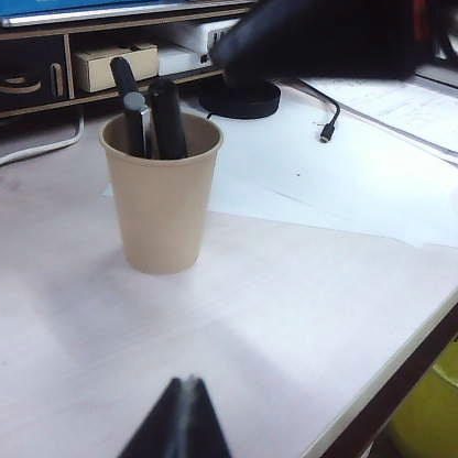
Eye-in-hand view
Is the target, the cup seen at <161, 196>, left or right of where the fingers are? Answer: left
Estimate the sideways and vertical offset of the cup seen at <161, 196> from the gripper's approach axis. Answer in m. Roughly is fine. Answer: left by 0.04 metres; down by 0.06 metres
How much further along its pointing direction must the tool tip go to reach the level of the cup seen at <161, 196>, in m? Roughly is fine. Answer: 0.19 metres
